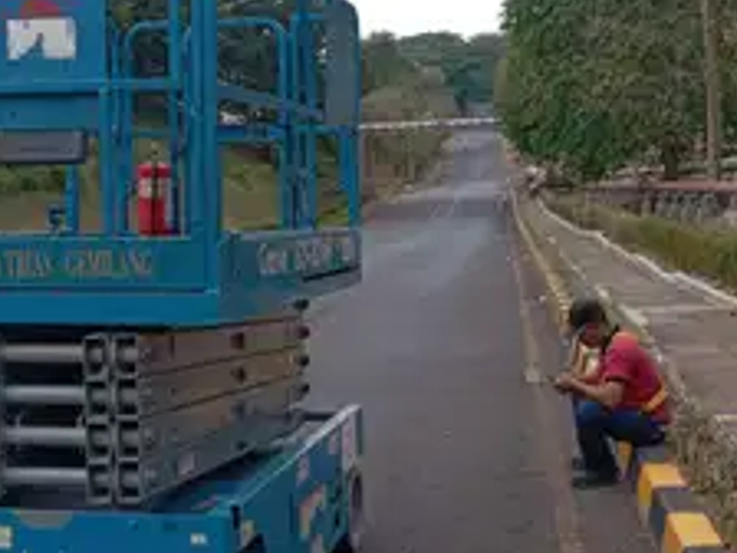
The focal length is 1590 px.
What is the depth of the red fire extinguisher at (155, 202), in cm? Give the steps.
Endpoints: (154, 159), (153, 236)
True size ≈ 23.9 cm
Size in pixels = √((154 - 153)² + (236 - 159)²) = 77 px
Depth = focal length · true size / size in pixels = 1590 · 23.9 / 77 = 493.5 cm
